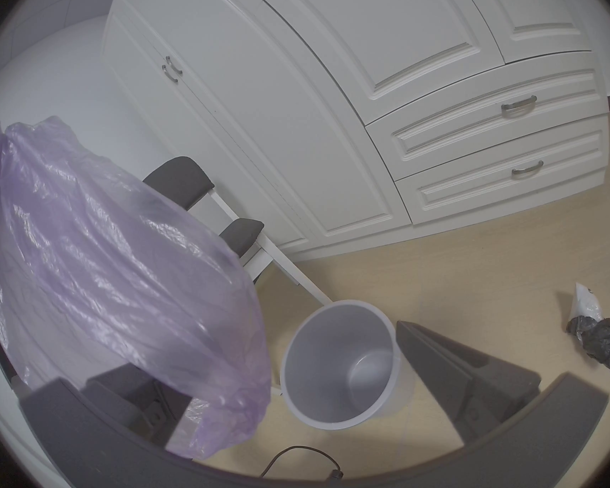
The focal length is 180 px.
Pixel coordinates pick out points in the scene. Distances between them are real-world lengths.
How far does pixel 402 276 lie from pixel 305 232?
448 mm

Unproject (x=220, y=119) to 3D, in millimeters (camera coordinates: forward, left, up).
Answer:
(534, 302, 434)

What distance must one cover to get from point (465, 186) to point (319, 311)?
1.725 feet

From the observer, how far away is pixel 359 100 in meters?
0.367

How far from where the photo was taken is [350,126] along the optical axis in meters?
0.426

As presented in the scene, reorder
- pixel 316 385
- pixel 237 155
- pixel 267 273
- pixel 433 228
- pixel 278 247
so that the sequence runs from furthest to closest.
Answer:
pixel 267 273 > pixel 278 247 > pixel 237 155 > pixel 433 228 > pixel 316 385

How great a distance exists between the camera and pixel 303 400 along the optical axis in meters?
0.281

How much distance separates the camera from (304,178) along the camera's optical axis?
61.0cm

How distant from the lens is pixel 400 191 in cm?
50.8

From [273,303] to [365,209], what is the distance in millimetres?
647

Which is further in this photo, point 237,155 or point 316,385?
point 237,155

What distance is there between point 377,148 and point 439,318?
0.484m

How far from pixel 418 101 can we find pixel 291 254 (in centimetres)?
86.8

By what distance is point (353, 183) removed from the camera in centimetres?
55.5

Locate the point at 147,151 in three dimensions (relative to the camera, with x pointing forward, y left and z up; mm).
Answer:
(791, 926, 523)

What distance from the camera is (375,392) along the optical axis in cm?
36.7

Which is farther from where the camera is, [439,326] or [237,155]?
[237,155]

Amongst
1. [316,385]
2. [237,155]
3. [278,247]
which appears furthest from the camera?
[278,247]

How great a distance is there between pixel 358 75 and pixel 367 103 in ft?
0.245

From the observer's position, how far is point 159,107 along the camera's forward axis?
55.2 cm

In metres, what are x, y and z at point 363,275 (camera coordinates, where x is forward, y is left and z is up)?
(0.687, -0.224, -0.123)

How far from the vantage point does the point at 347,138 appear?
1.491 ft

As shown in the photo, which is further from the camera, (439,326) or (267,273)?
(267,273)
